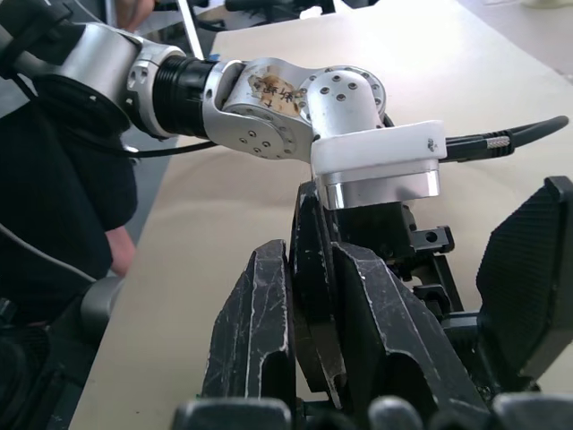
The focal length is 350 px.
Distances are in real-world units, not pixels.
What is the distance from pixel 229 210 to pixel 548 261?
8.42 inches

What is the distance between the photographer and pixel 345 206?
10.8cm

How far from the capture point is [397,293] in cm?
7.0

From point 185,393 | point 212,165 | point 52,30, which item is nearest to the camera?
point 185,393

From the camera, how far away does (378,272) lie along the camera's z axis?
7.5 cm

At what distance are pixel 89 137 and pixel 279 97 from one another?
0.15 metres

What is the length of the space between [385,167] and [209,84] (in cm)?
15.8

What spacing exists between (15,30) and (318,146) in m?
0.22

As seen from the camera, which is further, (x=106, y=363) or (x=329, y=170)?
(x=106, y=363)

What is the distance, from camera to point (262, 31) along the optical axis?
1.817ft

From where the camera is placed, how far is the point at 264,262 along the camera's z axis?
0.08m

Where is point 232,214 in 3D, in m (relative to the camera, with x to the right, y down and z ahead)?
(-0.041, 0.003, 0.258)

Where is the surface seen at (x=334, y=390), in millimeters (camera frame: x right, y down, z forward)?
(12, 46, 89)

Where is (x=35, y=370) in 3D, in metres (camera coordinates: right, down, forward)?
(-0.202, 0.128, 0.276)

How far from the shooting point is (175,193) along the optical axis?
283mm

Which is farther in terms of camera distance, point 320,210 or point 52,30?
point 52,30

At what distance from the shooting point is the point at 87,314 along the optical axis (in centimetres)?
36.1

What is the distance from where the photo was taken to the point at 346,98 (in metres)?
0.19

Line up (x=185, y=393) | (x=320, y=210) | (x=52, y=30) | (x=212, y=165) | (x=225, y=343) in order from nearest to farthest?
(x=225, y=343) → (x=320, y=210) → (x=185, y=393) → (x=52, y=30) → (x=212, y=165)

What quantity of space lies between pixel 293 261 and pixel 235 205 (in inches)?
7.38

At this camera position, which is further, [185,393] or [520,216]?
[185,393]

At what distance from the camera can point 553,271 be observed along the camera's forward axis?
0.232 feet

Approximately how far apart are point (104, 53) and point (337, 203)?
0.686 feet
